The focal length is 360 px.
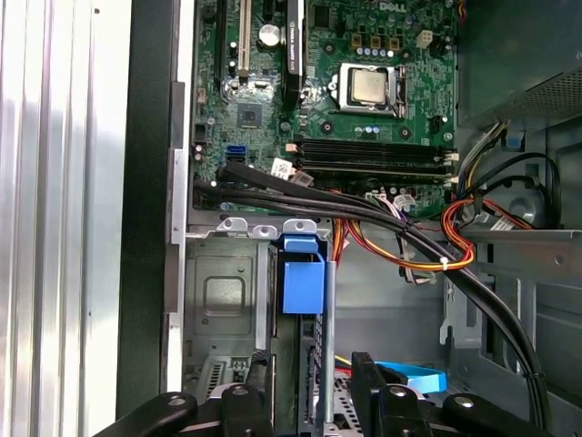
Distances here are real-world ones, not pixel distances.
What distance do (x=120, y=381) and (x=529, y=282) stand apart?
259 mm

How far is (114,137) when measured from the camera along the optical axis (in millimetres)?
328

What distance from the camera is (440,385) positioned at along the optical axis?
0.18 meters

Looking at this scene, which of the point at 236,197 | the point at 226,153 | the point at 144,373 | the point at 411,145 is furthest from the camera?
the point at 411,145

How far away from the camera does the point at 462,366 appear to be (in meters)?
0.33

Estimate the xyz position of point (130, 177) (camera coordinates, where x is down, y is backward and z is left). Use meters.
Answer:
(-0.020, -0.159, 0.072)

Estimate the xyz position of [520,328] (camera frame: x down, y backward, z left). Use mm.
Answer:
(68, -229, -147)

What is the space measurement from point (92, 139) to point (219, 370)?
0.23 meters

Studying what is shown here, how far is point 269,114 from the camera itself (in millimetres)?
326

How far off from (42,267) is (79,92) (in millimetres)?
162

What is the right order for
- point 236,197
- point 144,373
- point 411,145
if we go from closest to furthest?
point 144,373
point 236,197
point 411,145

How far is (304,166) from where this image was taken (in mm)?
315

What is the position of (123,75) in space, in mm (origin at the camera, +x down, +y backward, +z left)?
(-137, -330, 156)

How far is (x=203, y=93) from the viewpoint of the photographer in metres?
0.32

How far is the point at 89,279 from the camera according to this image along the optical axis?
0.32 m

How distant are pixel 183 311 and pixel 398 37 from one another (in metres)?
0.32

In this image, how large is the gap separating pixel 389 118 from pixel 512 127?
0.417 feet

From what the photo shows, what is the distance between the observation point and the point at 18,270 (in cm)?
31.6

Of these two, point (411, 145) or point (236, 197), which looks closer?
point (236, 197)

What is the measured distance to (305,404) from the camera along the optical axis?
0.611 ft

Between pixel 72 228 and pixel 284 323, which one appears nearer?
pixel 284 323

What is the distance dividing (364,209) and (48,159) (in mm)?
282

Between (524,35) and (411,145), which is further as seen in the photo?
(411,145)
